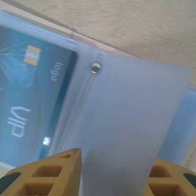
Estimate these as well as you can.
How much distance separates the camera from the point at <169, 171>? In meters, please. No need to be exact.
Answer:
0.07 m.
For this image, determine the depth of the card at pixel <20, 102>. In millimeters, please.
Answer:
111 mm.
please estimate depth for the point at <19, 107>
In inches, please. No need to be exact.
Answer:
4 in.
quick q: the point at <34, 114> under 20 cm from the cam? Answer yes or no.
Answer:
Yes.
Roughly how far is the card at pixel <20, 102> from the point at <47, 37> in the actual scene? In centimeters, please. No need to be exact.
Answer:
5 cm.
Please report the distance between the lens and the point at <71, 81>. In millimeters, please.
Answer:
106 mm.
